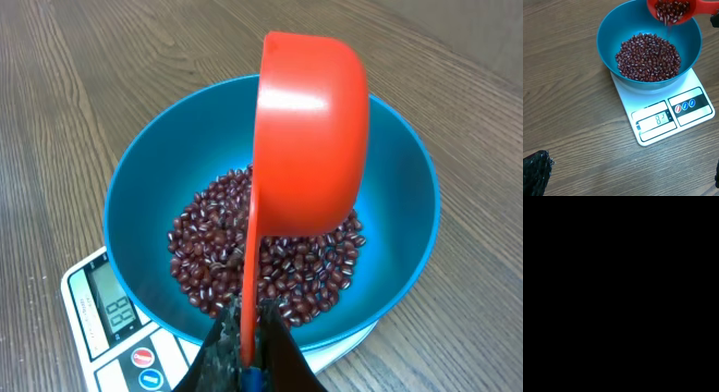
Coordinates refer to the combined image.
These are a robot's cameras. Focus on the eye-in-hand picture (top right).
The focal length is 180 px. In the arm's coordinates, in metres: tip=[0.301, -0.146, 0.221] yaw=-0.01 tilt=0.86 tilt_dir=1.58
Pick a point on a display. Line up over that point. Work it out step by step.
Display: at (655, 119)
Where the gripper would land: (638, 170)
Error right in the image ≈ 0.031 m
Error up in the image ≈ 0.083 m
Image right, in the arm's axes = (cos(yaw), sin(yaw)) = (cos(-0.01), sin(-0.01)) = (1.000, -0.010)
Image up, in the arm's axes = (-sin(yaw), cos(yaw)) = (0.010, 1.000)
Move = error right × image right + error up × image up = 0.031 × (1.000, -0.010) + 0.083 × (0.010, 1.000) = (0.032, 0.083) m
Goal = tip + move = (0.301, -0.146) + (0.032, 0.083) = (0.333, -0.063) m
Length of the move = √(0.032² + 0.083²) = 0.089 m
Lined up before moving (within 0.02 m)? 0.089 ≥ 0.02, so no
